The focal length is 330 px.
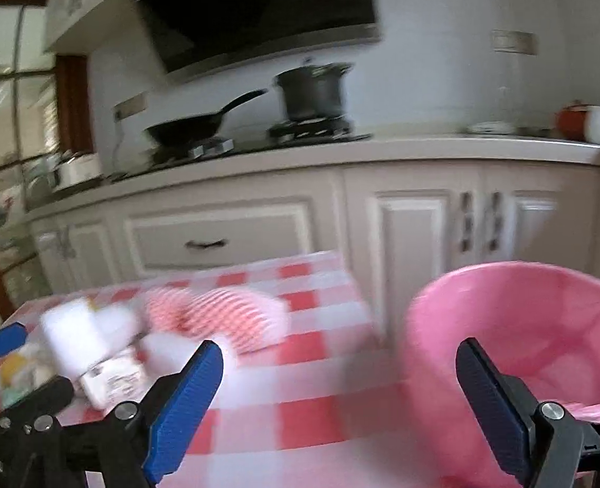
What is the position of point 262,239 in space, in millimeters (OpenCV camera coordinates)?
(-92, -11, 784)

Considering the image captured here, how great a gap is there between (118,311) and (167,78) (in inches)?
53.41

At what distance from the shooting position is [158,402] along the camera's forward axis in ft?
0.256

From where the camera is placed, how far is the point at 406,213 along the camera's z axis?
0.652 meters

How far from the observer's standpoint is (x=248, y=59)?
1185mm

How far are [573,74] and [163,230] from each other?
1515 millimetres

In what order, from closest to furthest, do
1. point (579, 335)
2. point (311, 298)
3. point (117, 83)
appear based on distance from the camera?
point (579, 335)
point (311, 298)
point (117, 83)

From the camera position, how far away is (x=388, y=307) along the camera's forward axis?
74.3cm

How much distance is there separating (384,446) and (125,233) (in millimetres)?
982

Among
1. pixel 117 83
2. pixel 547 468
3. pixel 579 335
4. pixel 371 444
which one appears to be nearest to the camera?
pixel 547 468

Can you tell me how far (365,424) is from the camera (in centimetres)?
23.7

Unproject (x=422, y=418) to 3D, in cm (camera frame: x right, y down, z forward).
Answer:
(9.3, 13.7, 21.5)

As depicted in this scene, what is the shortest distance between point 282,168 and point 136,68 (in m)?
1.301

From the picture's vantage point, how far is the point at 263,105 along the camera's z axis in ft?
4.089

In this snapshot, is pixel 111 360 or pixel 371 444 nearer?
pixel 371 444

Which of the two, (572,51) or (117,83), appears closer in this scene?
(572,51)

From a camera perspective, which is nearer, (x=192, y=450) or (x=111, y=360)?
(x=192, y=450)

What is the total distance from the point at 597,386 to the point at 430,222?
1.571ft

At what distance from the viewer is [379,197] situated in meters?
0.660

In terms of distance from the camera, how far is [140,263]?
0.963 meters

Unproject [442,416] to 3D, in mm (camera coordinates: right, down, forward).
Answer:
(93, 117, 181)

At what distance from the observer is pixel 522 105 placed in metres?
0.916

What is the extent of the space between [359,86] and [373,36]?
0.205 m
